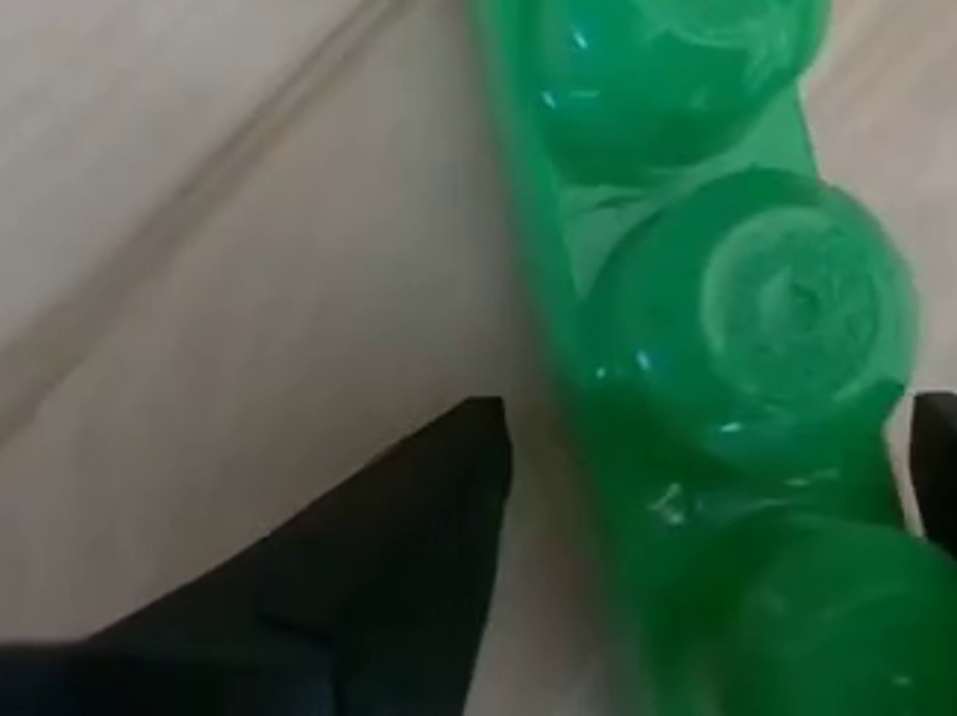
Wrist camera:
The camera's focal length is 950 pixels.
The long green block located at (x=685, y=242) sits 37 millimeters from the gripper's fingertips.
